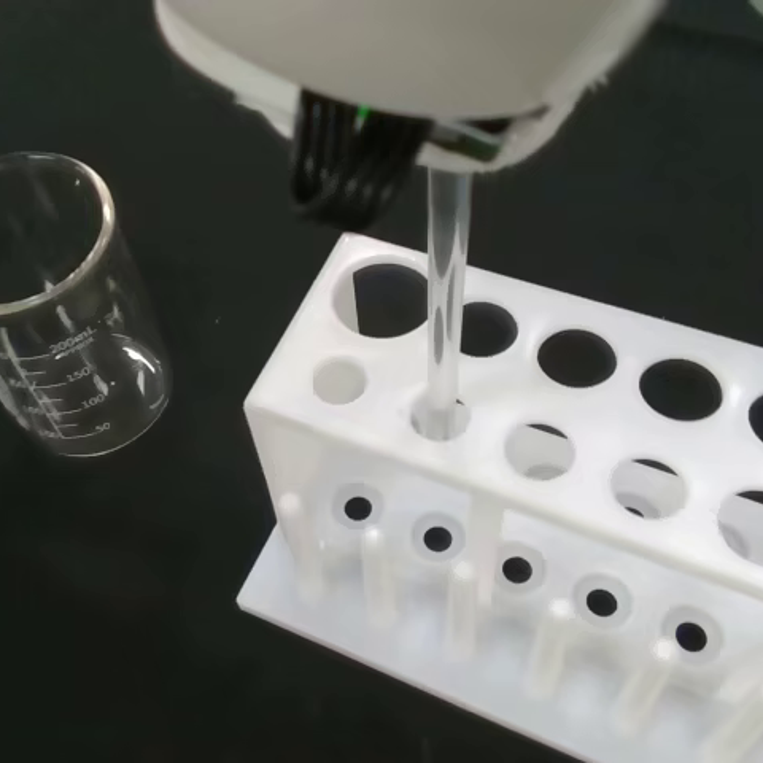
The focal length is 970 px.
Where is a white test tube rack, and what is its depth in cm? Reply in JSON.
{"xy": [568, 526], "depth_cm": 25.5}
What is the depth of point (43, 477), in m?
0.377
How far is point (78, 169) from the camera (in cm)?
32.7
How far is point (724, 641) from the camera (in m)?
0.314
